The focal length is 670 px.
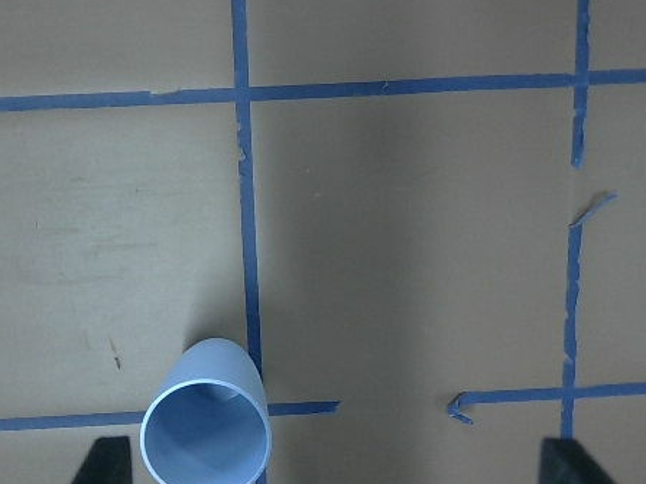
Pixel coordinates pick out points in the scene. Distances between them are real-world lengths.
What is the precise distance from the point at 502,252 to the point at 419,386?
0.391ft

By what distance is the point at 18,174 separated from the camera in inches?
17.99

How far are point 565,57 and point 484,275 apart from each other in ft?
0.541

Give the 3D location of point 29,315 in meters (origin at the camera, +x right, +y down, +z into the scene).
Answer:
(-0.214, 0.054, 0.480)

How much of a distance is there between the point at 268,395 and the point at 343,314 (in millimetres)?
85

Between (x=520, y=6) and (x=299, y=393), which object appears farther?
(x=299, y=393)

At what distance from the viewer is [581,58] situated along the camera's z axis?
0.478 metres

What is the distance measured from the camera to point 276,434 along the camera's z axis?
0.520m

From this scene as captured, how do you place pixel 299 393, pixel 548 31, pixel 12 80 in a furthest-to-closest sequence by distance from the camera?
1. pixel 299 393
2. pixel 548 31
3. pixel 12 80

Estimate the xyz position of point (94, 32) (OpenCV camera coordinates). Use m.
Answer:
(-0.155, -0.143, 0.442)

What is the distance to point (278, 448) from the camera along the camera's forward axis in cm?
52.2

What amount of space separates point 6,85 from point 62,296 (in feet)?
0.506

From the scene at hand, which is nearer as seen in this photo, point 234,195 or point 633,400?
point 234,195

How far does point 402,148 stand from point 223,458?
24.5cm

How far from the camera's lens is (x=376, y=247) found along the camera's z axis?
1.622 ft

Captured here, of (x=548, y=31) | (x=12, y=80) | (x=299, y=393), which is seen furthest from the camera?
(x=299, y=393)

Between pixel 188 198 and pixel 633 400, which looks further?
pixel 633 400

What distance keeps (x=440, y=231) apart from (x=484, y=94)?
0.336 ft

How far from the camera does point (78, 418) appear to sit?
0.501 metres

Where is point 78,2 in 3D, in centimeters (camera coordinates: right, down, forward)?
(-16.4, -16.2, 43.6)

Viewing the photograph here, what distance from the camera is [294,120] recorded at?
18.43 inches

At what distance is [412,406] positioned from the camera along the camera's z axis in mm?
524

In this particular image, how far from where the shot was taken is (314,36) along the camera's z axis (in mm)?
457
